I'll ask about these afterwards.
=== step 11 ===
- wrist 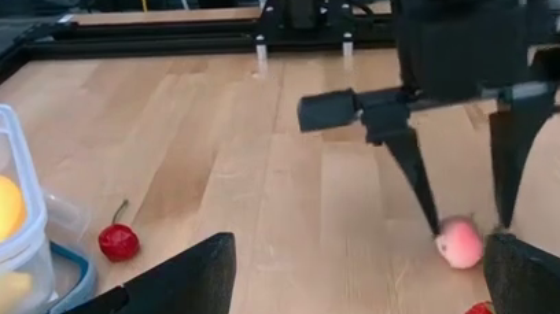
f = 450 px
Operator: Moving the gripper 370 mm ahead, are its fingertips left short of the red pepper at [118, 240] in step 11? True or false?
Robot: false
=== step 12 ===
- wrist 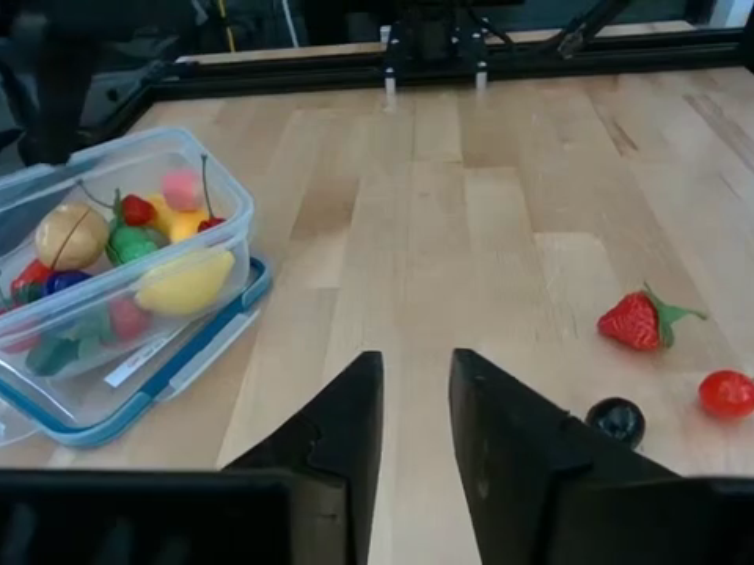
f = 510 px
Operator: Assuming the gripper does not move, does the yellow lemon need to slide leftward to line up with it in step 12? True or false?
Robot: false
